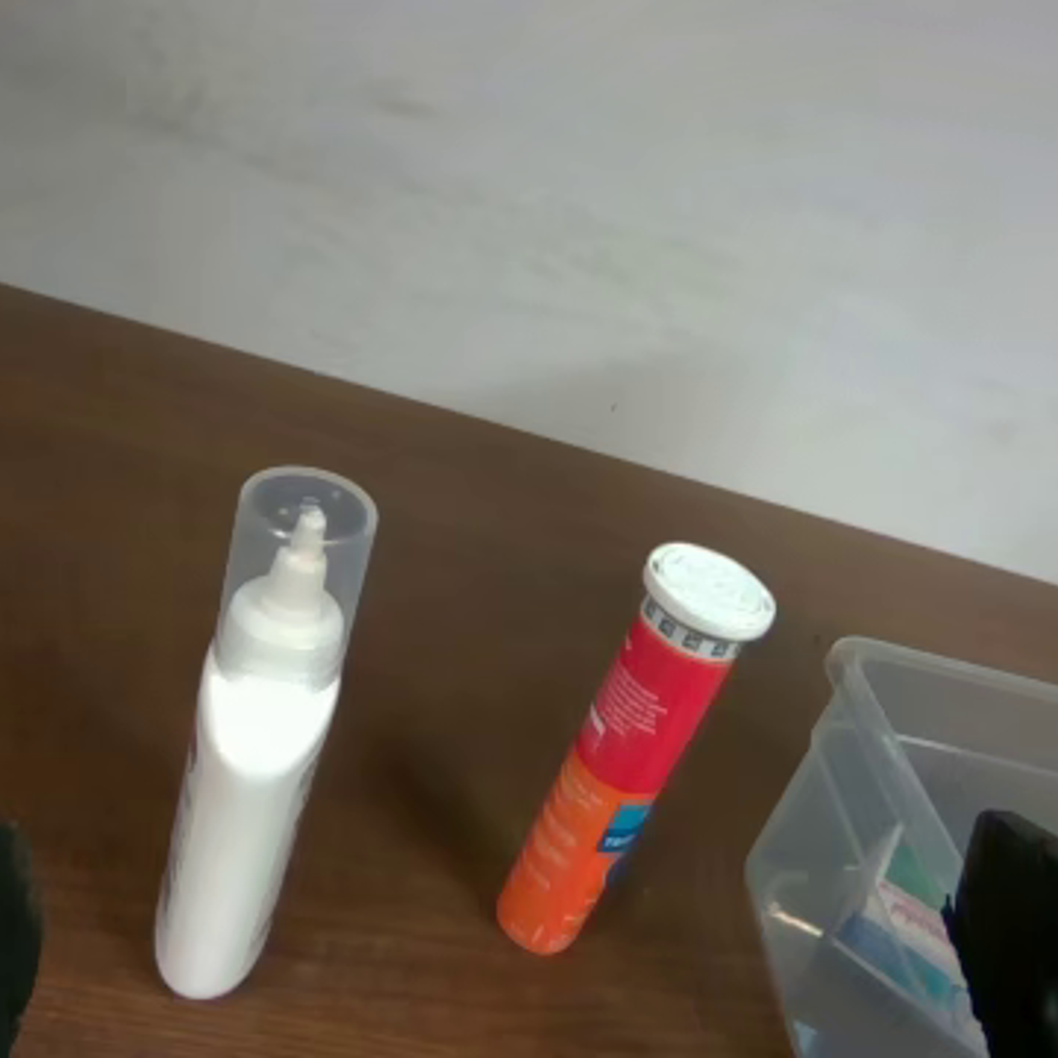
In this image, is the white bottle narrower than 5.8cm? (yes/no) Yes
Of the white bottle and the container at (950, 739), which has the smaller depth? The white bottle
how far is it the white bottle at (310, 515) to the container at (950, 739) 24.4cm
